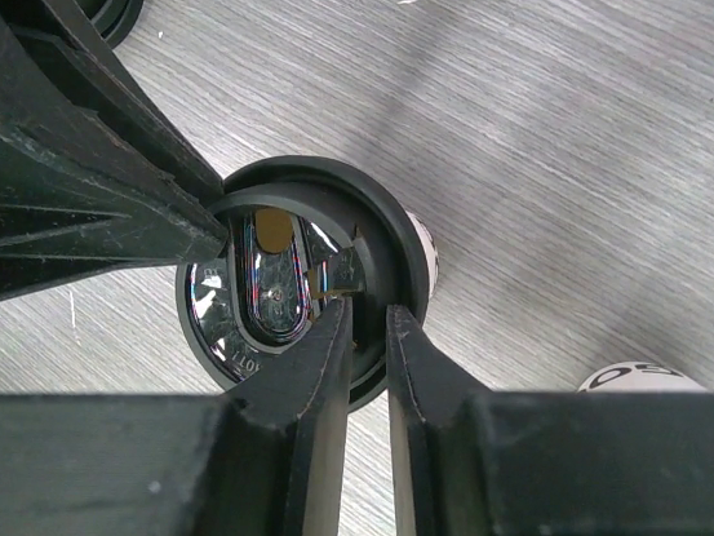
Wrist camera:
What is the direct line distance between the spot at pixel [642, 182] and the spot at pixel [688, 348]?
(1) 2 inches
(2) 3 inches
2
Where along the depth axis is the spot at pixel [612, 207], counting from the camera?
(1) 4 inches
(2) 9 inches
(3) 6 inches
2
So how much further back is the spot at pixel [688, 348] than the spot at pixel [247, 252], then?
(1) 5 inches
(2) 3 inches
2
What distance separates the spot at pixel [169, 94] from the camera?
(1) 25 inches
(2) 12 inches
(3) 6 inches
2
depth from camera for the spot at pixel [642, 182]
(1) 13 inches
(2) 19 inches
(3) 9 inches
3
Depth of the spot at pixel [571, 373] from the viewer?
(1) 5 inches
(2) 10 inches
2
